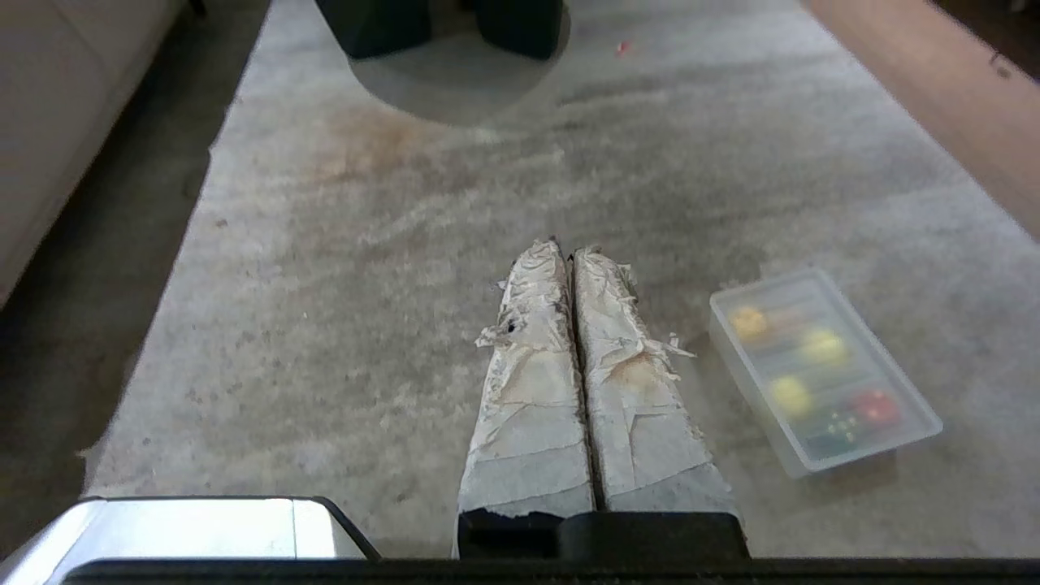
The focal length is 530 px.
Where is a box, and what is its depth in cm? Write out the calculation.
Location: (839, 407)
Opposite edges: (768, 279), (868, 455)
Size in the image = sqrt((868 - 768)**2 + (455 - 279)**2) = 202 px
True size ~ 26.7 cm
Distance from the camera = focal length * true size / size in the image = 530 * 26.7 / 202 = 70.1 cm
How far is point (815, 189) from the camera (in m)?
0.964
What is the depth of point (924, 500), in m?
0.644
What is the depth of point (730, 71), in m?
1.207
